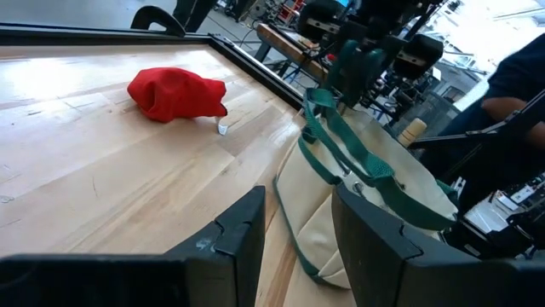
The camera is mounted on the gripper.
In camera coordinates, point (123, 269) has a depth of 0.03 m.
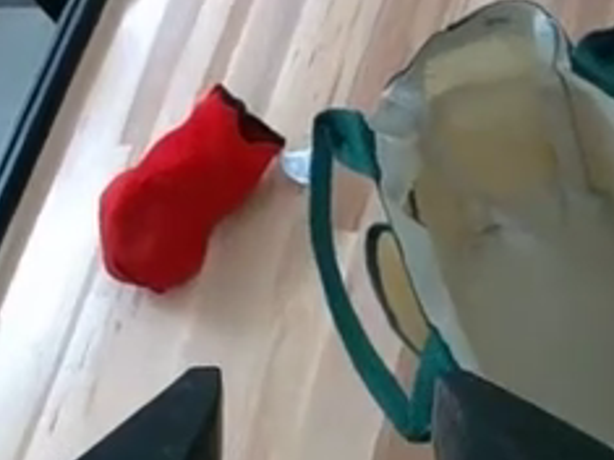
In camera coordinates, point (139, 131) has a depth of 0.62 m.
